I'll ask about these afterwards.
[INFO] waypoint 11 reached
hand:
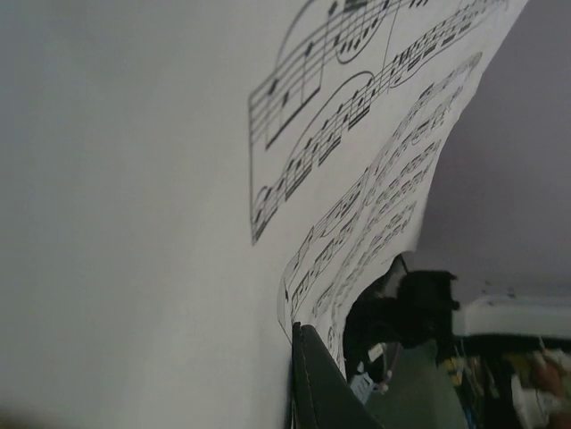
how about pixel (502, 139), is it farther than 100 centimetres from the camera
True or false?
false

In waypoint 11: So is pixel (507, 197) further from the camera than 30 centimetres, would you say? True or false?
true

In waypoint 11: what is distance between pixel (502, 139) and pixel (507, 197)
10.7 centimetres

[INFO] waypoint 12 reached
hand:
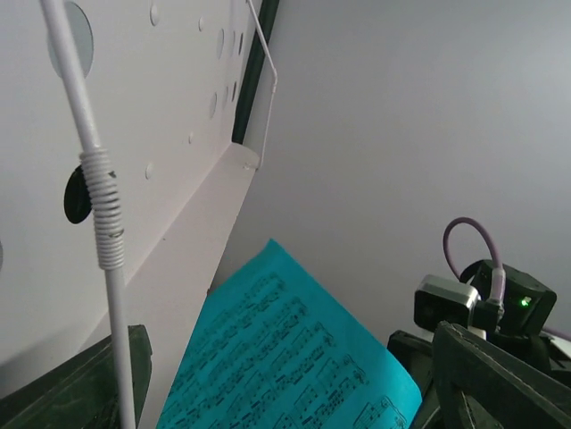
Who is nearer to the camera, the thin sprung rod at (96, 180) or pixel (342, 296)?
the thin sprung rod at (96, 180)

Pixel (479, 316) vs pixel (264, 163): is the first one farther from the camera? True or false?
false

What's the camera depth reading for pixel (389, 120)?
78.2 centimetres

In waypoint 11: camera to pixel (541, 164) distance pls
60.7 centimetres

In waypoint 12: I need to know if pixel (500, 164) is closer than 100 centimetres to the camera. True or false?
true

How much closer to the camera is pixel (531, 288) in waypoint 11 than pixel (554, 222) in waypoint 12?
26.2 centimetres

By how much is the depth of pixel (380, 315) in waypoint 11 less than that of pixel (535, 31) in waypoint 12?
17.3 centimetres

